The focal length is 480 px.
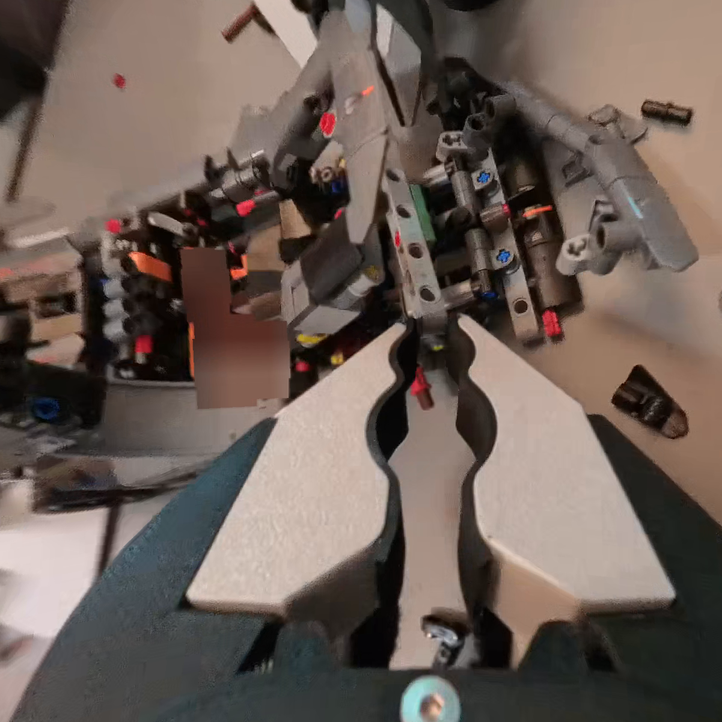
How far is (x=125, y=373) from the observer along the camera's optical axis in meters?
0.19

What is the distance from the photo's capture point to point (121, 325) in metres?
0.18

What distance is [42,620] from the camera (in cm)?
26.3

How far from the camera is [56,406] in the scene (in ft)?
0.41

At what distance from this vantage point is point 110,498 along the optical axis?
228 mm

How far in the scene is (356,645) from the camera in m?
0.17

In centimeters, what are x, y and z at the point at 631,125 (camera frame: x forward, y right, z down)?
(15.6, 9.4, -8.1)

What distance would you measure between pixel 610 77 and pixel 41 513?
288 mm

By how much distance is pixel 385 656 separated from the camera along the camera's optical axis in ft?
0.54

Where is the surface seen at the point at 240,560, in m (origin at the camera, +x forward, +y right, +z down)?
(0.071, -0.016, 0.028)

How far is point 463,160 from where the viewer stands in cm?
17.3

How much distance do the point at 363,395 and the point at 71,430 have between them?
0.07 m

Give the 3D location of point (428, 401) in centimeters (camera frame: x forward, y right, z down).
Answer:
(16.3, 2.5, 1.4)

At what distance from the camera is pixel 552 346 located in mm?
157
